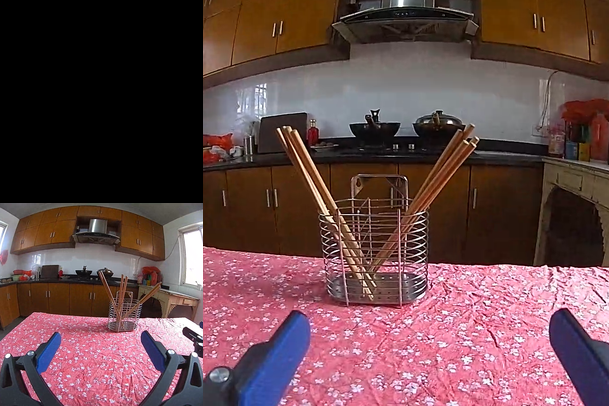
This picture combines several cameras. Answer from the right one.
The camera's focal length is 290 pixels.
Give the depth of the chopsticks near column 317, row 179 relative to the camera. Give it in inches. Approximately 14.8in.
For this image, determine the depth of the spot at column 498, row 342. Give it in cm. 29.8cm, roughly.
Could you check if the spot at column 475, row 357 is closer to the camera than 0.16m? no
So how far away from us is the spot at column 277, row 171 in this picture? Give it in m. It's roughly 1.578m from the lens.
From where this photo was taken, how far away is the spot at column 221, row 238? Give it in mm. I'd say 1724mm.
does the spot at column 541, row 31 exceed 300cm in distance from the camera no
